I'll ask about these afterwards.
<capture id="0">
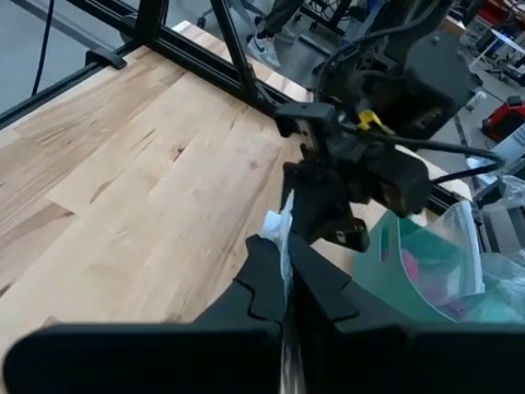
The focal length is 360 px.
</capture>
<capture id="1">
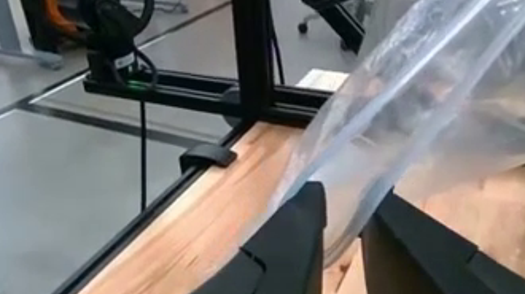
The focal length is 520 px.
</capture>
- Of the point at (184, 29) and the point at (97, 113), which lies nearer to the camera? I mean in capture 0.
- the point at (97, 113)
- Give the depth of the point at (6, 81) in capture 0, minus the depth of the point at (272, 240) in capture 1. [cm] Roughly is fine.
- 135 cm
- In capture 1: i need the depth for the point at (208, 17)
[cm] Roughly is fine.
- 357 cm
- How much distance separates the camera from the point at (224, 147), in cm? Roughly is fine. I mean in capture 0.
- 57 cm
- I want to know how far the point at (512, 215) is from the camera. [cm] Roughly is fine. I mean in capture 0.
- 162 cm
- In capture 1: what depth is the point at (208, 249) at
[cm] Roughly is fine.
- 44 cm
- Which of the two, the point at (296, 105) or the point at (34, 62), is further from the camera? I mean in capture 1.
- the point at (34, 62)
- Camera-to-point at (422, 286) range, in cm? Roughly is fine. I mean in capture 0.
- 42 cm
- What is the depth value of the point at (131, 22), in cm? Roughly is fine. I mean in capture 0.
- 65 cm
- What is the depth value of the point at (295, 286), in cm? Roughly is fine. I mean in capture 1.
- 6 cm
